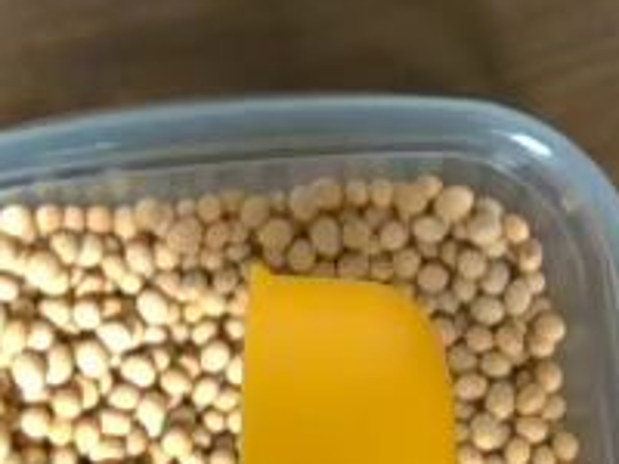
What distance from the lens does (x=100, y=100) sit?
261 millimetres

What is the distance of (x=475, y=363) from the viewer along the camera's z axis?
0.217m

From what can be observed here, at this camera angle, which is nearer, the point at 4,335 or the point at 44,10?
the point at 4,335

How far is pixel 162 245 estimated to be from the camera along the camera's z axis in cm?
21.1

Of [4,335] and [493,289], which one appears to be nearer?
[4,335]

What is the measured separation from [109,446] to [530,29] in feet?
0.548

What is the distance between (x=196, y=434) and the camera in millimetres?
212

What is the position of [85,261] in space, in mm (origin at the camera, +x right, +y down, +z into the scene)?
(-47, 6, 206)

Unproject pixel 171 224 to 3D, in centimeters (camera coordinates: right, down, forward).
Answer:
(-2.9, -0.1, 20.9)

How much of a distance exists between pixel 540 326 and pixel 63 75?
0.135 m

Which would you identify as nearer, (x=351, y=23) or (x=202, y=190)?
(x=202, y=190)

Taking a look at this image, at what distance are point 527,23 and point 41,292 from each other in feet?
0.524

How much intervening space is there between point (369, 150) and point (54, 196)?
6.4cm

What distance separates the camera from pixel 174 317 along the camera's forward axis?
8.50 inches

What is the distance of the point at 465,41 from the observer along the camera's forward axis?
284 millimetres

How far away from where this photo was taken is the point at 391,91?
0.277 meters

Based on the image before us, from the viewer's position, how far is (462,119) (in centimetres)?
20.5

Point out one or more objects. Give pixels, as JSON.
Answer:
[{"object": "yellow scoop", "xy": [345, 437]}]
